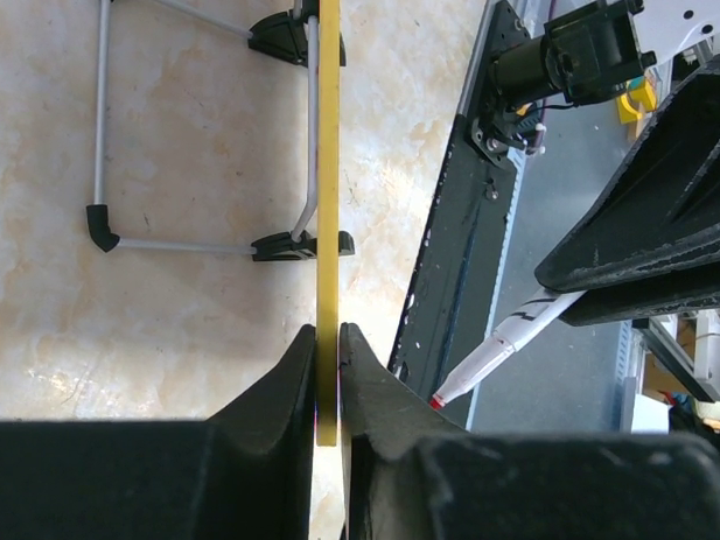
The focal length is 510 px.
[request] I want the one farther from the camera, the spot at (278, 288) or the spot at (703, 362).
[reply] the spot at (703, 362)
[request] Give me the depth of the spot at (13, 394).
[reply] ~233 millimetres
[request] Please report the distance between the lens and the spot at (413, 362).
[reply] ~447 millimetres
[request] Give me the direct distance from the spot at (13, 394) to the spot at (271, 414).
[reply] ~219 millimetres
